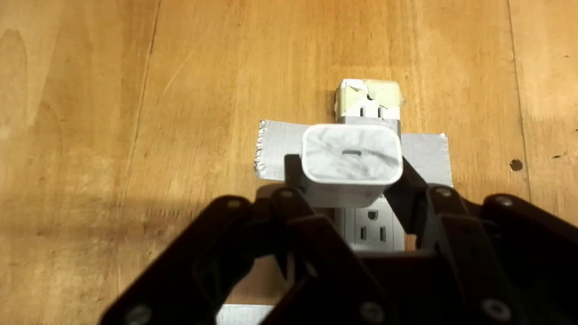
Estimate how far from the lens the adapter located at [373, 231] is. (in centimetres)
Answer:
I'd estimate 22.3 centimetres.
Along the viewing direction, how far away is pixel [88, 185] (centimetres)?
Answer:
About 25.5 centimetres.
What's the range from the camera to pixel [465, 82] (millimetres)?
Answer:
The depth is 284 millimetres.
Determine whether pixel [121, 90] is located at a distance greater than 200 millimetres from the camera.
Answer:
yes
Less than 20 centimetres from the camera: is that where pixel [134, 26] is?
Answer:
no
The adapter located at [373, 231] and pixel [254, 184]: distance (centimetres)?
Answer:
I'd say 9.5 centimetres.
